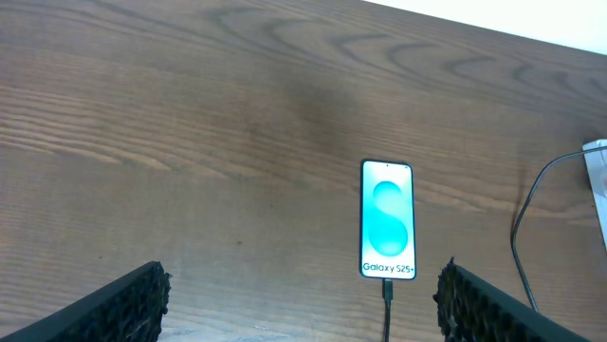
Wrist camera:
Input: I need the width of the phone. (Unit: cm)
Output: 7.6 centimetres.
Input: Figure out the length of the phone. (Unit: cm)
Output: 15.6 centimetres.
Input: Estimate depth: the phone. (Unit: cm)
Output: 39.9 centimetres.
